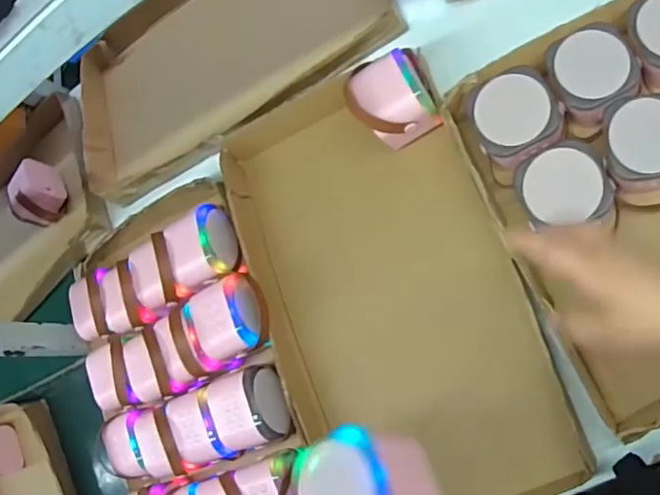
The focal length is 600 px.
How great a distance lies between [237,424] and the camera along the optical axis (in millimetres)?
655

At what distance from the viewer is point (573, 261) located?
385 millimetres

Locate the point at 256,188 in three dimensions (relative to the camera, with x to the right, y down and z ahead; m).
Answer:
(-0.098, -0.075, 0.780)

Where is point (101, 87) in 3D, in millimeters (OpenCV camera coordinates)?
(-407, -260, 956)

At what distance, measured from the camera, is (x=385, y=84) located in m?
0.63

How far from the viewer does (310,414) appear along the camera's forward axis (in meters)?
0.68

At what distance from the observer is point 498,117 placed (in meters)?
0.58

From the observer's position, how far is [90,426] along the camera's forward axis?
36.63 inches

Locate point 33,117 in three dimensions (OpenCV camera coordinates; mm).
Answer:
(-549, -216, 969)

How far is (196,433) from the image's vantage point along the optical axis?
26.54 inches

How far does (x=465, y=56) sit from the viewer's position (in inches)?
26.87

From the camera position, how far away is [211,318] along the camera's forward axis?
694 mm
